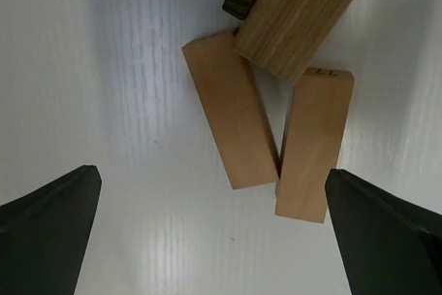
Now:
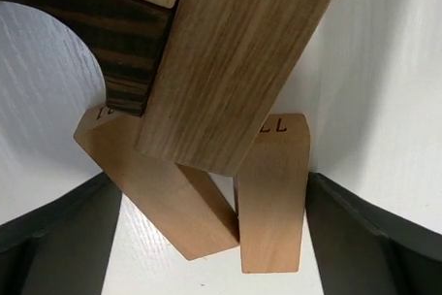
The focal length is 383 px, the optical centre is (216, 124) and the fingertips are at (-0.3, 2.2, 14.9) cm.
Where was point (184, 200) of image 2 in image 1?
[246, 121]
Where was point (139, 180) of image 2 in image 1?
[216, 95]
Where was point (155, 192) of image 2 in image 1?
[226, 108]
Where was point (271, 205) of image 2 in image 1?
[314, 141]
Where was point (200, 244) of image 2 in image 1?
[247, 171]
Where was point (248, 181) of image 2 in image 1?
[299, 110]
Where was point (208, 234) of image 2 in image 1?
[257, 162]
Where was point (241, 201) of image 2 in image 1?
[290, 131]
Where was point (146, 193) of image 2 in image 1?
[219, 108]
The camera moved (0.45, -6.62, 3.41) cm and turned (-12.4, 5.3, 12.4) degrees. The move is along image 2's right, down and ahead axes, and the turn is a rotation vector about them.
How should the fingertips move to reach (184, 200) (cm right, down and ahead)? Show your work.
In image 1: (246, 121)
Lens distortion: small
Without the rotation = (246, 121) rotated by (12.4, -5.3, -12.4) degrees = (200, 35)
Shift in y = 35 − 200 = -165 px
Pixels from centre = 35 − 124 = -89 px
Depth = (focal length × move down − pixels from centre × move ahead) / shift = (383 × (-6.62) − (-89) × 3.41) / (-165) = (-2535.46 − (-303.49)) / (-165) = -2231.97 / (-165) = 13.5 cm
Right of the camera = (x − centre x) × depth / focal length = (184 − 216) × 13.5 / 383 = -1.1 cm
Down from the camera = (y − centre y) × depth / focal length = (200 − 124) × 13.5 / 383 = 2.7 cm
From the fingertips = (right, down, depth) − fingertips = (-1.1, 2.7, 13.5) − (-0.3, 2.2, 14.9) = (-0.8, 0.5, -1.4) cm
If I closed now, would that point be between the fingertips? yes
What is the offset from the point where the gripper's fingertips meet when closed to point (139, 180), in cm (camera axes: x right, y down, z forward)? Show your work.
In image 1: (216, 95)
Lens distortion: small
Without the rotation = (216, 95) rotated by (12.4, -5.3, -12.4) degrees = (164, 14)
Shift in y = 14 − 180 = -166 px
Pixels from centre = 14 − 124 = -110 px
Depth = (focal length × move down − pixels from centre × move ahead) / shift = (383 × (-6.62) − (-110) × 3.41) / (-166) = (-2535.46 − (-375.1)) / (-166) = -2160.36 / (-166) = 13.0 cm
Right of the camera = (x − centre x) × depth / focal length = (139 − 216) × 13.0 / 383 = -2.6 cm
Down from the camera = (y − centre y) × depth / focal length = (180 − 124) × 13.0 / 383 = 1.9 cm
From the fingertips = (right, down, depth) − fingertips = (-2.6, 1.9, 13.0) − (-0.3, 2.2, 14.9) = (-2.3, -0.3, -1.9) cm
If I closed now, would that point be between the fingertips? maybe
